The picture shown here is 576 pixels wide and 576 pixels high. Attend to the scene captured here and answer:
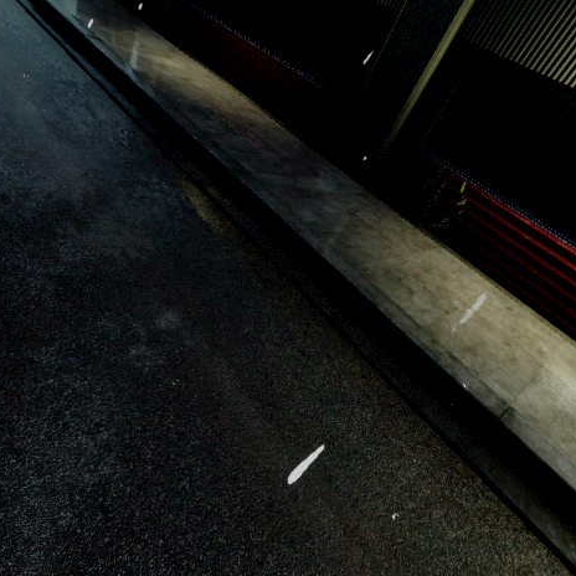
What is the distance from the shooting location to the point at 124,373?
255cm

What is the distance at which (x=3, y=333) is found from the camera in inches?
94.2

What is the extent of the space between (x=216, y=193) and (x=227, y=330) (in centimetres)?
239

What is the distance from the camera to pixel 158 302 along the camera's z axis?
10.5 ft

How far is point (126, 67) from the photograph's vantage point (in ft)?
22.5

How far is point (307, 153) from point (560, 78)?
3.75 m

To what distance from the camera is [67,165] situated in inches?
166

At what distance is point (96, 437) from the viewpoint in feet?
7.08

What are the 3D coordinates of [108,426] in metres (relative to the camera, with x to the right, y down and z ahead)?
(-1.05, 0.81, 2.24)

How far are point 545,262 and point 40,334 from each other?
6453 mm

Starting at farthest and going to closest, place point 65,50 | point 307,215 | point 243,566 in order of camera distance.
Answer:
point 65,50 > point 307,215 > point 243,566

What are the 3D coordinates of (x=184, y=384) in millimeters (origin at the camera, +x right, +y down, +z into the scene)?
(-724, 670, 2692)

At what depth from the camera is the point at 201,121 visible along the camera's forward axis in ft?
20.9

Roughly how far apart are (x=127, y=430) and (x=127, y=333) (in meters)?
0.78

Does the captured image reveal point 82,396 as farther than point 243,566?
Yes

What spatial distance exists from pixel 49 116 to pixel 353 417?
16.7 ft

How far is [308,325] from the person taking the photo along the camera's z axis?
12.5 feet

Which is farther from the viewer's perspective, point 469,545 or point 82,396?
point 469,545

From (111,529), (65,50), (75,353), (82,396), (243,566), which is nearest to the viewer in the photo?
(111,529)

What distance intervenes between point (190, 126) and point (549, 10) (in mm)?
5073

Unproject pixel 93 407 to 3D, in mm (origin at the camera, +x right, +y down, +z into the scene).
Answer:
(-1166, 719, 2282)

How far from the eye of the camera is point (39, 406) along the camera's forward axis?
2148mm

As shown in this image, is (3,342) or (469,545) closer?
(3,342)
